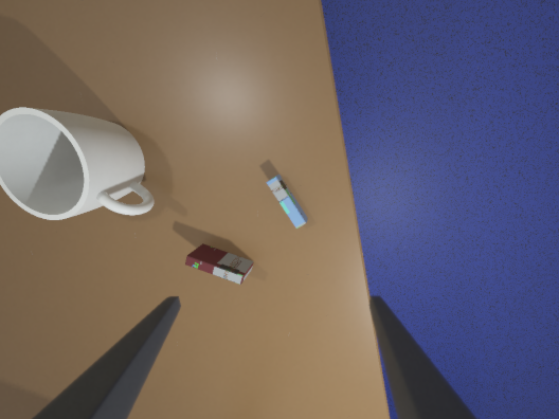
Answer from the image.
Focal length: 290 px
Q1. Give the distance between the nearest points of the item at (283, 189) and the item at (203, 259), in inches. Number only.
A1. 2.8

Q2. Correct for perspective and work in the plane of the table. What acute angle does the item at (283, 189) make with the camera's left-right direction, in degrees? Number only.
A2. 56

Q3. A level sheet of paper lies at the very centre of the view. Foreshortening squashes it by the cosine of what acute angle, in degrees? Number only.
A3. 19

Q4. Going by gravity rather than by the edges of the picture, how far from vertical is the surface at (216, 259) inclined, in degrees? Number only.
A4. 1

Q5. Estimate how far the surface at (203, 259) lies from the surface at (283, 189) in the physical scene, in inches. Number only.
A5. 4.5

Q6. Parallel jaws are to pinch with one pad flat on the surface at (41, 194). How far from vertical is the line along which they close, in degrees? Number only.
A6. 88

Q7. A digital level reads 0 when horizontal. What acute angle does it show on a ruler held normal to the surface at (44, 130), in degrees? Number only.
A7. 4

